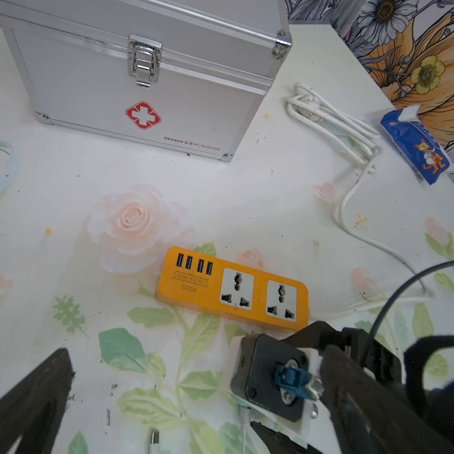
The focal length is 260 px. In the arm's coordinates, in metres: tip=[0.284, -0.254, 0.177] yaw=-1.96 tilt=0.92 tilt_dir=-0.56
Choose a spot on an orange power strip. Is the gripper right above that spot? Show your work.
Orange power strip: at (208, 284)
Where the gripper would land: (161, 352)
Offset right in the image ~ 0.042 m
Offset up in the image ~ 0.058 m
Image right, in the arm's axes = (cos(yaw), sin(yaw)) = (cos(-1.96), sin(-1.96)) = (-0.379, -0.925)
Image up, in the arm's axes = (-sin(yaw), cos(yaw)) = (0.925, -0.379)
Move = offset right * image right + offset up * image up = 0.042 * (-0.379, -0.925) + 0.058 * (0.925, -0.379) = (0.038, -0.061) m
New position = tip + move = (0.284, -0.254) + (0.038, -0.061) = (0.322, -0.315) m
Distance to move = sqrt(0.038**2 + (-0.061)**2) = 0.072 m
Lined up (within 0.02 m)? 0.072 >= 0.02, so no
